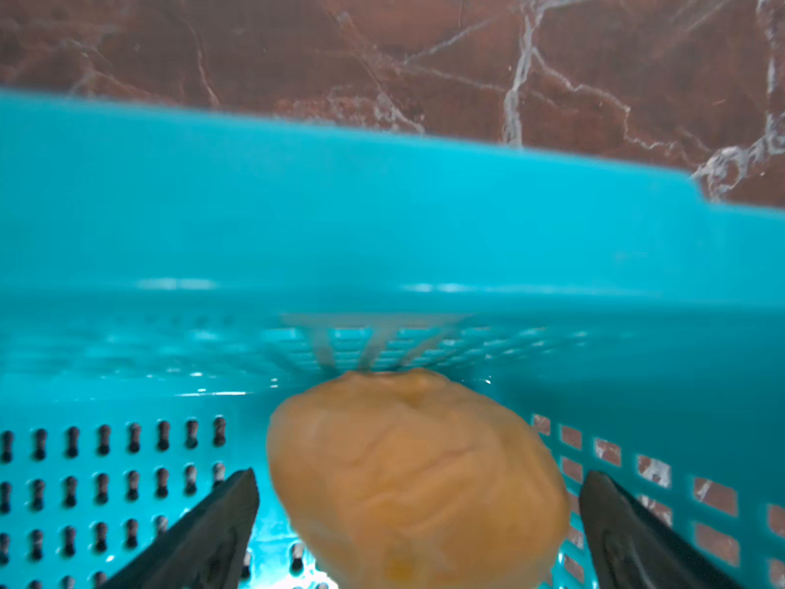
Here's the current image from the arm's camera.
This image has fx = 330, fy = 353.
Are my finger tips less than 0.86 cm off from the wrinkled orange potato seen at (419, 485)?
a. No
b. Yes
a
